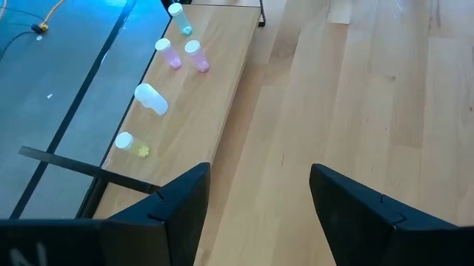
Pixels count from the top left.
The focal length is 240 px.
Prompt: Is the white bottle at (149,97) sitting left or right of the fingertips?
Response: Left.

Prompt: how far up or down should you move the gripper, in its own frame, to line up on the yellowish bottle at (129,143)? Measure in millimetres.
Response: Down by 82 mm.

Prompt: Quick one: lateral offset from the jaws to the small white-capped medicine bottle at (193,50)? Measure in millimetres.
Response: Left by 87 mm.

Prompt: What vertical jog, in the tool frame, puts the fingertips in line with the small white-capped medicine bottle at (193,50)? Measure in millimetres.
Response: Up by 52 mm.

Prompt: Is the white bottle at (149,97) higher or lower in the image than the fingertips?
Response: Higher.

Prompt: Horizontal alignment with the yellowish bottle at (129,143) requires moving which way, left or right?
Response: Left.

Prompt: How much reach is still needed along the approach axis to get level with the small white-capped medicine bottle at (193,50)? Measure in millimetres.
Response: 325 mm.

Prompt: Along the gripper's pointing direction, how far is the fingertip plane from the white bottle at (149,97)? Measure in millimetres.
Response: 298 mm.

